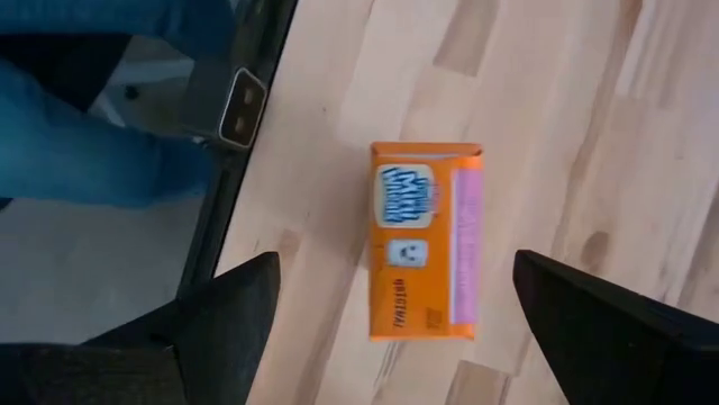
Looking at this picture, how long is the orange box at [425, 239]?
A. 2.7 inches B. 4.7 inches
A
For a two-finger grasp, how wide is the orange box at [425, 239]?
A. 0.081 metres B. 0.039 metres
B
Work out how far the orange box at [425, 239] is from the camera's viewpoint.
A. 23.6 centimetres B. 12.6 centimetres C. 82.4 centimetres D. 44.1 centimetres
B
